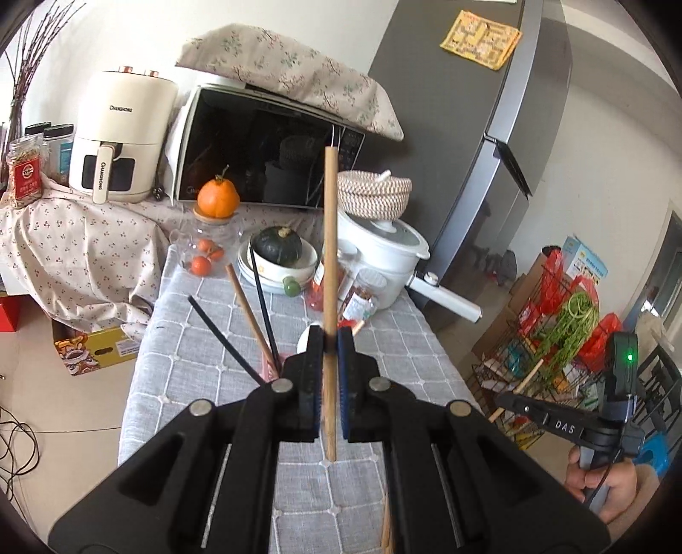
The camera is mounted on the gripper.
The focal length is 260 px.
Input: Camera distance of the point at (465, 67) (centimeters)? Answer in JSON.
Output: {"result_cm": 53.2}
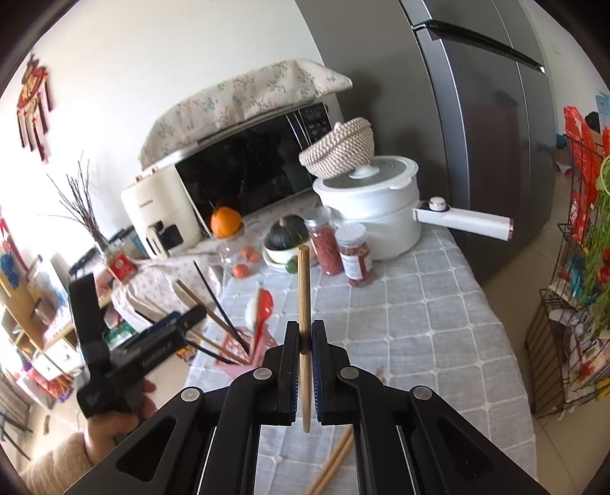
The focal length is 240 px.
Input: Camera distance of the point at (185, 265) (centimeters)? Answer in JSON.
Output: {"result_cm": 67.2}
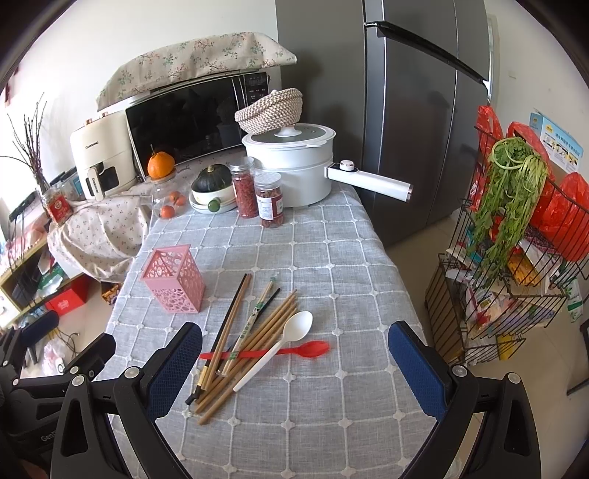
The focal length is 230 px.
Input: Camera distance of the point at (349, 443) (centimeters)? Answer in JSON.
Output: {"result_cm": 20.3}
